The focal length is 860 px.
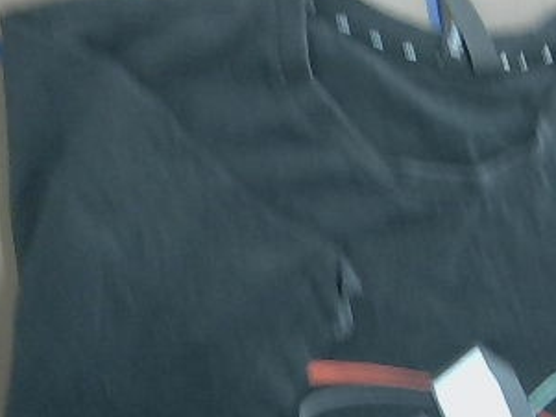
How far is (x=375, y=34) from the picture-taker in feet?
1.522

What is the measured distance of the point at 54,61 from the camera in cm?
39.2

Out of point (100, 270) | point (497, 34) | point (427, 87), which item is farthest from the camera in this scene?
point (497, 34)

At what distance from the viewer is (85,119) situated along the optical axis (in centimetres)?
39.1

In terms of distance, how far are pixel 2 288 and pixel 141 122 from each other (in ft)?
0.325

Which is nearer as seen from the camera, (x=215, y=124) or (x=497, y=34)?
(x=215, y=124)

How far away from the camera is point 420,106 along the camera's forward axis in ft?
1.526

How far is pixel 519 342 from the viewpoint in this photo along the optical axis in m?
0.453

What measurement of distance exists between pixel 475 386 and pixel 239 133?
17.3 cm

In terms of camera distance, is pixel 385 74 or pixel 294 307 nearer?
pixel 294 307

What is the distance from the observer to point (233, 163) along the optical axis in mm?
414

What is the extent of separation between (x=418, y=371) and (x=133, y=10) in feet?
0.737

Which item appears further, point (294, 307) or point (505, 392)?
point (505, 392)

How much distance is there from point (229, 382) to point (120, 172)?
107 millimetres

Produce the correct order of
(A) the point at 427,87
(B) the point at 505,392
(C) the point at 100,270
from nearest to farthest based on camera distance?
1. (C) the point at 100,270
2. (B) the point at 505,392
3. (A) the point at 427,87

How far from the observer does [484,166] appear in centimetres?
47.3

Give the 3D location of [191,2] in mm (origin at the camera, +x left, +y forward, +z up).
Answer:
(43, 426, 103)

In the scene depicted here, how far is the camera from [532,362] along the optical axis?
0.454 meters

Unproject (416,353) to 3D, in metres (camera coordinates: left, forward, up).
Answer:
(-0.068, 0.427, -0.071)

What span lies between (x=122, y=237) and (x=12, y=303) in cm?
5.5

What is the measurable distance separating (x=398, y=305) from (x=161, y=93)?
15.6cm

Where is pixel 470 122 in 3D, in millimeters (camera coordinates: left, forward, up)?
(-106, 476, 48)

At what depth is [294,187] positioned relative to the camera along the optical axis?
423 millimetres
